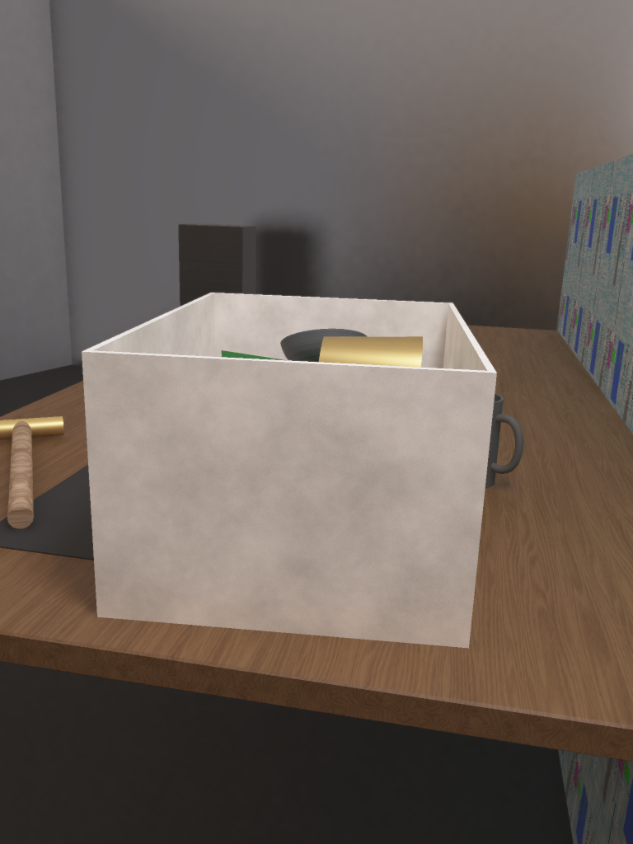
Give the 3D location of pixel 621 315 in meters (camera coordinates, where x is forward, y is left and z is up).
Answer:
(1.312, -0.543, 0.190)

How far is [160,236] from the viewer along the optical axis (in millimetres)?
4447

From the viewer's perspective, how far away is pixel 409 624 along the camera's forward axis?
0.577 meters

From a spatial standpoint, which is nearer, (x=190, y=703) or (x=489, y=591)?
(x=489, y=591)

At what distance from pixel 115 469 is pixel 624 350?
3.259 feet

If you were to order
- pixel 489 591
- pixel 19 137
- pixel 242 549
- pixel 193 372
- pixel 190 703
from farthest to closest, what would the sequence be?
pixel 19 137
pixel 190 703
pixel 489 591
pixel 242 549
pixel 193 372

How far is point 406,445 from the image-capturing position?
0.537 meters

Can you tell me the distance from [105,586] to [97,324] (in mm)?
4517

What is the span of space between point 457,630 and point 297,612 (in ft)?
0.414

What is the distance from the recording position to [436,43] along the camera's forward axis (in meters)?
3.428

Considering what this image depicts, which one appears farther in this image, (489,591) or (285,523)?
(489,591)

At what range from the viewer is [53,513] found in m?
0.794

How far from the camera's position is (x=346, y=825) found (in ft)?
4.461

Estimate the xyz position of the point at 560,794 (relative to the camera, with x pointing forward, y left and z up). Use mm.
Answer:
(1449, -478, -731)

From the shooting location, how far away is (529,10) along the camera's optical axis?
126.41 inches

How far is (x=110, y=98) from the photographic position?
4.388 m

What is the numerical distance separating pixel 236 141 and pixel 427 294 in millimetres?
1377

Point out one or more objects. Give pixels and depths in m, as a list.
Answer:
- hammer (23,463): 0.868 m
